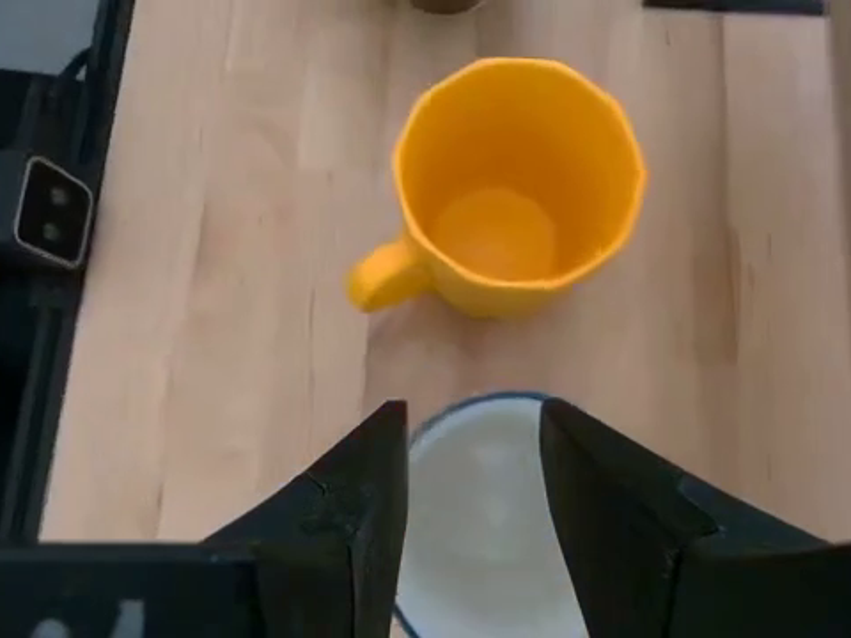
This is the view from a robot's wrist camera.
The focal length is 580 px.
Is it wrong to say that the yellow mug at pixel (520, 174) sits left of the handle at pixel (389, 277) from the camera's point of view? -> Yes
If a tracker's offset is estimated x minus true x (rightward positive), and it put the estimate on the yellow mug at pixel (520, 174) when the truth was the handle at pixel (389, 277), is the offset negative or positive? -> Positive
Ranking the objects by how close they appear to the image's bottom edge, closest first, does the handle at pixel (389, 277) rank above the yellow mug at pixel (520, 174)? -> Yes
